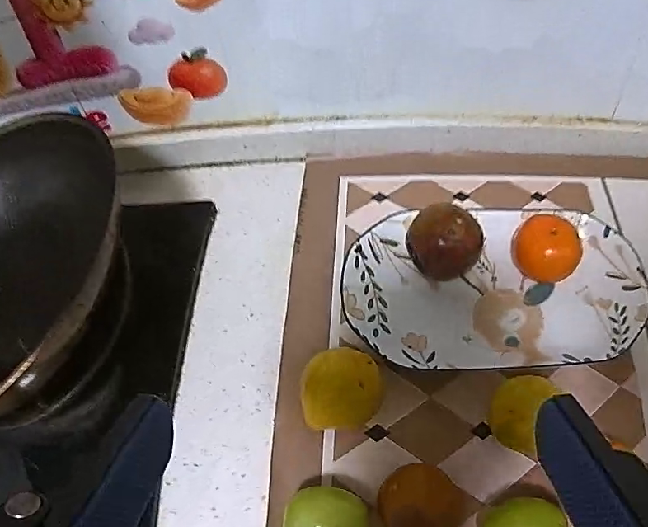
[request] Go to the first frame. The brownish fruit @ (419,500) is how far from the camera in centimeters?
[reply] 30.4 cm
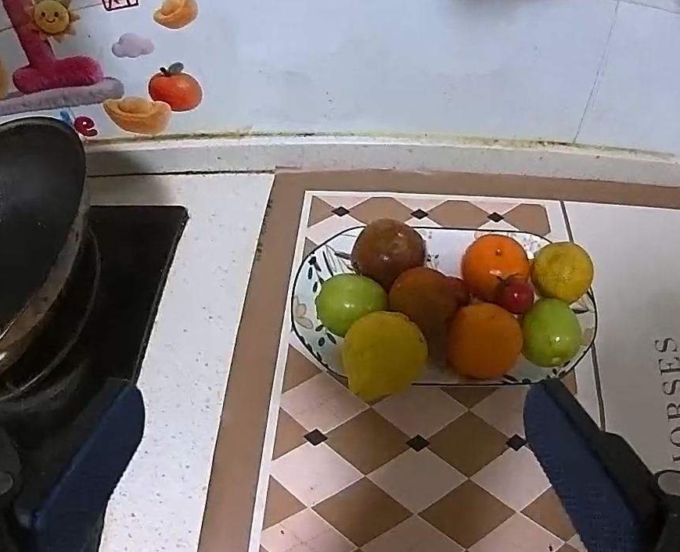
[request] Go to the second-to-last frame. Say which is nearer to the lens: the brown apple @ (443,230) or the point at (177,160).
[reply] the brown apple @ (443,230)
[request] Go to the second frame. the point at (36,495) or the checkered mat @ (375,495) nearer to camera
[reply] the point at (36,495)
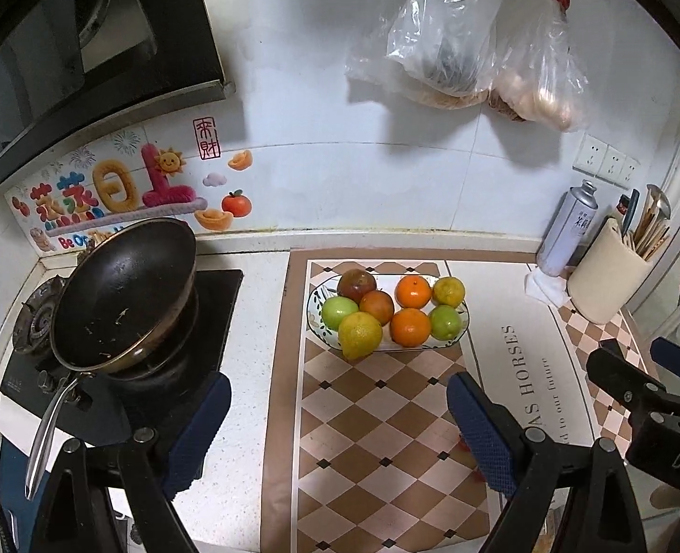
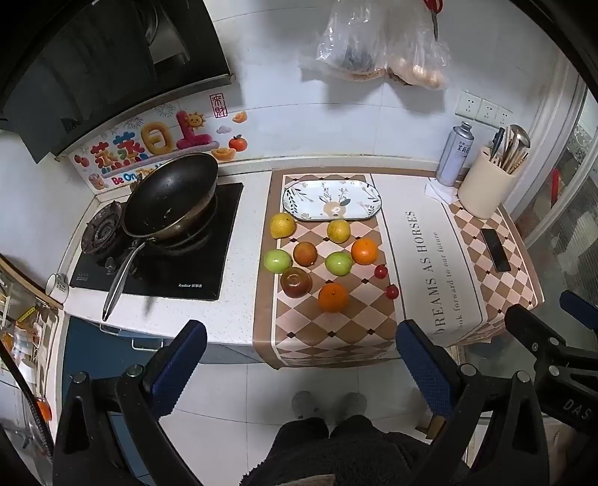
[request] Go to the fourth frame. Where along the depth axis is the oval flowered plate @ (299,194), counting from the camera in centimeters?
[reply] 65.8 cm
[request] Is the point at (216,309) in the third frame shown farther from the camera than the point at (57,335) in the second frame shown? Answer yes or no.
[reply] yes
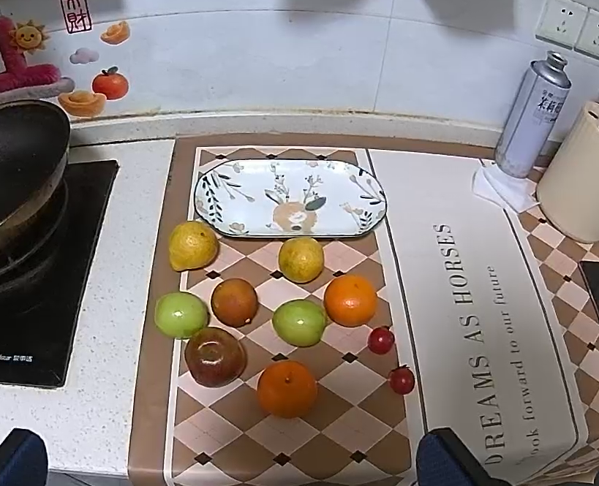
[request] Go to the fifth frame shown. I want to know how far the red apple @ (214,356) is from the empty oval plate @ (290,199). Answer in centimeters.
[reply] 29.2 cm
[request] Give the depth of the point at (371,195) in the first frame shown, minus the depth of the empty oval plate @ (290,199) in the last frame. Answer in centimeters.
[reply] -15.2 cm
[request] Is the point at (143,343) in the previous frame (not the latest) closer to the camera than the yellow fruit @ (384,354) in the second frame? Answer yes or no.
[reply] no
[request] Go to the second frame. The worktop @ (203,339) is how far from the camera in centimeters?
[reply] 43.7 cm
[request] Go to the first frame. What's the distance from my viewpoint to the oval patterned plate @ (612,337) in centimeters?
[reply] 37.9 cm
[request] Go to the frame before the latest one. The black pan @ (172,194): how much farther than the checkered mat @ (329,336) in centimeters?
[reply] 17.0 cm
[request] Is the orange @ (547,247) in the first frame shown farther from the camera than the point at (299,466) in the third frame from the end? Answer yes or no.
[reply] yes
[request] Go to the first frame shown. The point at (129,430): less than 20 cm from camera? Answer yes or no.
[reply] yes
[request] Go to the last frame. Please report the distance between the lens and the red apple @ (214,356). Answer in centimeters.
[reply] 45.0 cm
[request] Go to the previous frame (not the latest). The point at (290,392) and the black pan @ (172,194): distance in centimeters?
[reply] 104.6 cm
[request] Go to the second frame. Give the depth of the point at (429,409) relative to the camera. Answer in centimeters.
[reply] 38.8 cm
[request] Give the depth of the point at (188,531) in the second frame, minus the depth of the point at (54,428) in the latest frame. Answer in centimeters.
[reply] -8.3 cm
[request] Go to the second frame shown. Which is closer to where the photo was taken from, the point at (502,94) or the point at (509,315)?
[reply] the point at (509,315)
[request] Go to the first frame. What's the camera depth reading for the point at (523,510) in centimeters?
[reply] 29.1 cm
